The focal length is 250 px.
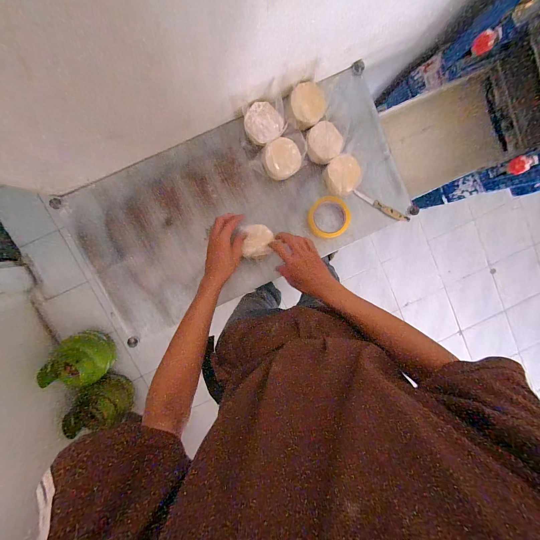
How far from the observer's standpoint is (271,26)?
461mm

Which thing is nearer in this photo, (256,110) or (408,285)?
(256,110)

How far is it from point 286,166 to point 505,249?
153.5 cm

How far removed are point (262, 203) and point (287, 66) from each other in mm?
274

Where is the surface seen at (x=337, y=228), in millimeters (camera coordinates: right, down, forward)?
(169, -105, 637)

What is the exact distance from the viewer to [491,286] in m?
1.49

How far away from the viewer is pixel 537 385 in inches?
67.38

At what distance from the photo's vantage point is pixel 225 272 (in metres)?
0.51

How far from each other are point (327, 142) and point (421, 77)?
17.02 inches

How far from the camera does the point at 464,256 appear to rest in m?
1.53

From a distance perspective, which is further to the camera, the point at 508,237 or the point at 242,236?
the point at 508,237

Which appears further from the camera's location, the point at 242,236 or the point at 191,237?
the point at 191,237

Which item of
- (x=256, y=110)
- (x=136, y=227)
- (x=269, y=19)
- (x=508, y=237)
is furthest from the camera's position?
(x=508, y=237)

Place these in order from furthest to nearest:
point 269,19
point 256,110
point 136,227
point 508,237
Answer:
point 508,237 → point 136,227 → point 256,110 → point 269,19

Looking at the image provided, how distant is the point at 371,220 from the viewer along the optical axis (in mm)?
639

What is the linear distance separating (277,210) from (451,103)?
0.54 meters

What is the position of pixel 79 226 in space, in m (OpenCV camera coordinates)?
(-0.438, -0.100, 0.582)

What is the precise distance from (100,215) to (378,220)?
2.192 feet

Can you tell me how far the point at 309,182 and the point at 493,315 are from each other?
1.59m

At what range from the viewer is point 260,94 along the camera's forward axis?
1.761ft

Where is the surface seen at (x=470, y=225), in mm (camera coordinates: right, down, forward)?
(1149, -257, 1454)

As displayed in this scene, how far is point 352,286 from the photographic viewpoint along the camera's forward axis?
1.58m

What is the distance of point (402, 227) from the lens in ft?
4.52
